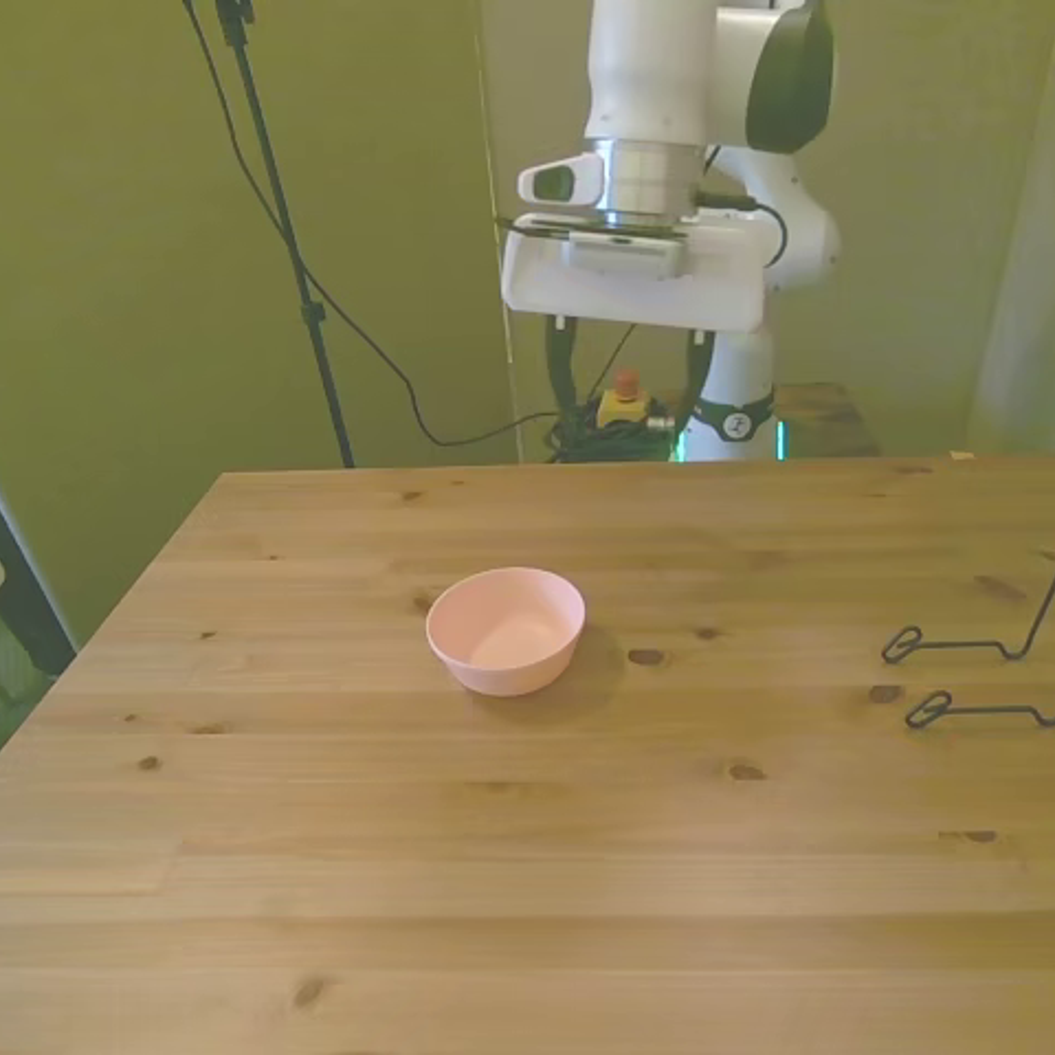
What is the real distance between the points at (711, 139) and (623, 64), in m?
0.12
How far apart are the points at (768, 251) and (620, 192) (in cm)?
11.6
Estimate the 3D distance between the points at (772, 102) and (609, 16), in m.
0.14
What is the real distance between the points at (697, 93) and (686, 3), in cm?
5.4
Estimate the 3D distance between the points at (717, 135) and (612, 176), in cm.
12.2
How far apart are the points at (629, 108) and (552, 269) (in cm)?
12.5
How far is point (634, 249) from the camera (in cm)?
63.8
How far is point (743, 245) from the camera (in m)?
0.62
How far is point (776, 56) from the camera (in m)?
0.62
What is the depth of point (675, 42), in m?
0.56
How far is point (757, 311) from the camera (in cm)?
63.5
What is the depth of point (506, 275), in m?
0.66
